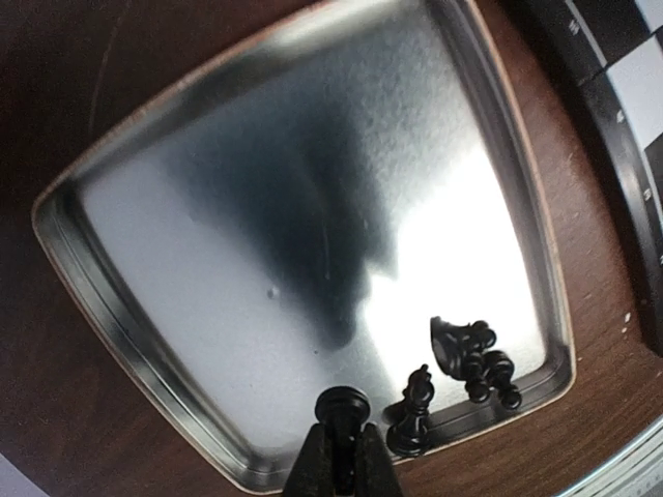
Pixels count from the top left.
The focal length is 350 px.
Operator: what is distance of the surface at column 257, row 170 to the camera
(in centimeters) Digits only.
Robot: 10.8
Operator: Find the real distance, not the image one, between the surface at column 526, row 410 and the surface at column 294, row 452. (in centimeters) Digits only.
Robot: 11.0
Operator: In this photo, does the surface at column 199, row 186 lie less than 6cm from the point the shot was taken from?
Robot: no
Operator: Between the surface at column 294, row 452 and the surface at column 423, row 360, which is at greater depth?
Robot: surface at column 294, row 452
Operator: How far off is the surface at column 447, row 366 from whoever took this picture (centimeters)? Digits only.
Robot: 11.6
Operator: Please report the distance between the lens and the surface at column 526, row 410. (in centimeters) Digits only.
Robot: 12.3
